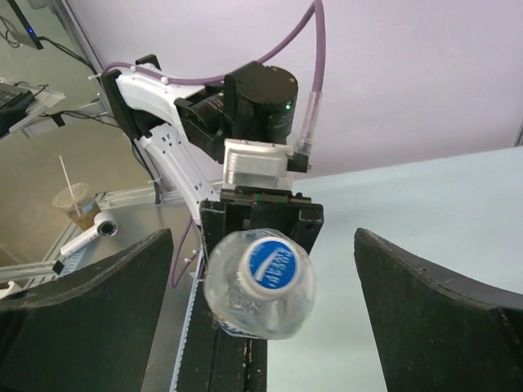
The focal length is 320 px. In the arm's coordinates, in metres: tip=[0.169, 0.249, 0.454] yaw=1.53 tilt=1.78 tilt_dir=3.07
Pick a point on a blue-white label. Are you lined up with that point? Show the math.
Blue-white label: pixel (271, 260)
Going straight down, the gripper lands at: (277, 290)
Offset right in the picture ≈ -0.001 m
Offset up in the picture ≈ 0.013 m
Picture right, in the arm's axes = (cos(yaw), sin(yaw)) = (cos(1.53), sin(1.53)) = (0.041, 0.999)
Picture up, in the arm's axes = (-sin(yaw), cos(yaw)) = (-0.999, 0.041)
Move = offset right × picture right + offset up × picture up = -0.001 × (0.041, 0.999) + 0.013 × (-0.999, 0.041) = (-0.013, 0.000) m
Goal = tip + move = (0.169, 0.249) + (-0.013, 0.000) = (0.156, 0.249) m
Distance to move = √((-0.013)² + 0.000²) = 0.013 m
Lined up (within 0.02 m)? 0.013 < 0.02, so yes
